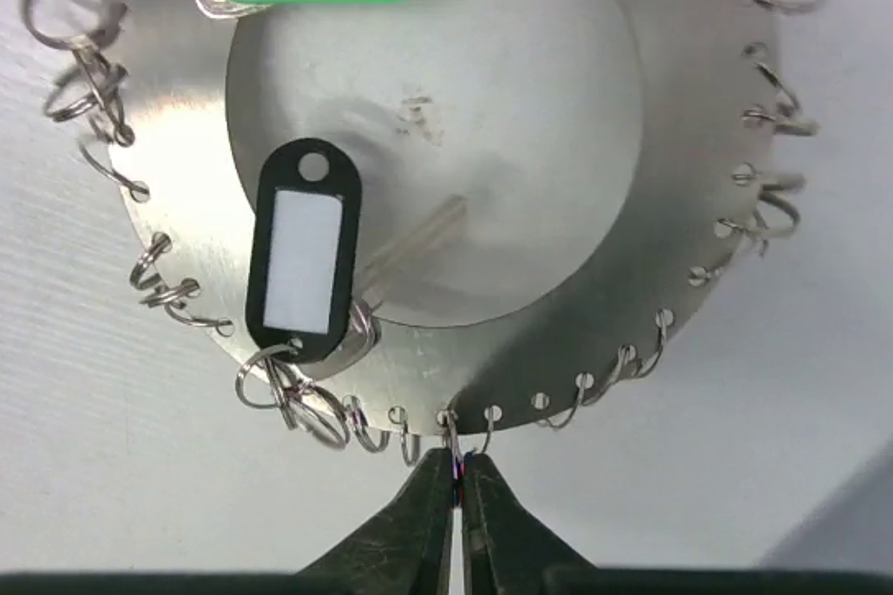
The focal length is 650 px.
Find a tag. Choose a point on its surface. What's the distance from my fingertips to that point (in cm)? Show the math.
Where the fingertips would meet: pixel (457, 464), depth ≈ 14.9 cm
Tag: pixel (306, 224), depth ≈ 14.5 cm
Forward = object depth - fingertip depth = 14.5 - 14.9 = -0.4 cm
Right of the fingertips ≈ -3.4 cm
Down from the fingertips ≈ -5.4 cm
Total distance = √(forward² + right² + down²) = √((-0.4)² + (-3.4)² + (-5.4)²) = 6.4 cm
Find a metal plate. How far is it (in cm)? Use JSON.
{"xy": [694, 81], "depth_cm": 14.7}
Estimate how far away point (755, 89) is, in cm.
14.8
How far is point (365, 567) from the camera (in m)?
0.08
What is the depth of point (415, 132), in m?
0.16
